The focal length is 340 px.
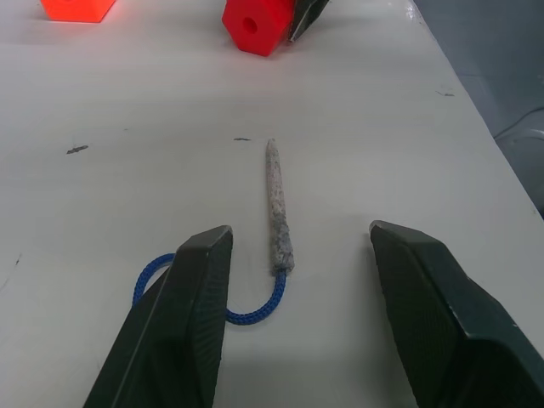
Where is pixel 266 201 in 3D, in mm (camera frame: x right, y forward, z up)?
(-2, 114, 1)

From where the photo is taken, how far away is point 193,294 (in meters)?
0.06

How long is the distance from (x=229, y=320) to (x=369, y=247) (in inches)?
1.88

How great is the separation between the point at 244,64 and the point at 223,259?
0.11 meters

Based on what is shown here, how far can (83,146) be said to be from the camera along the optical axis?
12.6 cm

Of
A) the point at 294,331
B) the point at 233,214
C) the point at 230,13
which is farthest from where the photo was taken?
the point at 230,13

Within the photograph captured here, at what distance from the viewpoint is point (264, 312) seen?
91mm

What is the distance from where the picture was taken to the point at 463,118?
0.465ft

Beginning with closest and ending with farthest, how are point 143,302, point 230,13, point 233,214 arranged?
point 143,302, point 233,214, point 230,13

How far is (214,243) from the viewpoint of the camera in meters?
0.07

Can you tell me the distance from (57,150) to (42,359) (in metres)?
0.08

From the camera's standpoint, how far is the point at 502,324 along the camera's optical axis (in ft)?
0.18

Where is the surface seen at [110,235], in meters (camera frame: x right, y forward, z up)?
(-0.051, 0.105, -0.010)

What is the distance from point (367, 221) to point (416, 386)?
0.173 feet

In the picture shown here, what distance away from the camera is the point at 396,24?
0.614 feet

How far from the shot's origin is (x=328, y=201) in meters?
0.11

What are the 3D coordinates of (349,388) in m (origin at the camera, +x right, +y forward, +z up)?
(0.019, 0.082, -0.046)

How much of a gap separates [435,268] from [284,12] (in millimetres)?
130

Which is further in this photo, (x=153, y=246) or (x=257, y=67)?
(x=257, y=67)

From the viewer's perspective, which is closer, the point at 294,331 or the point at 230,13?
the point at 294,331

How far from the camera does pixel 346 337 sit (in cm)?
8.9

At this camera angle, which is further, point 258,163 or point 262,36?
point 262,36
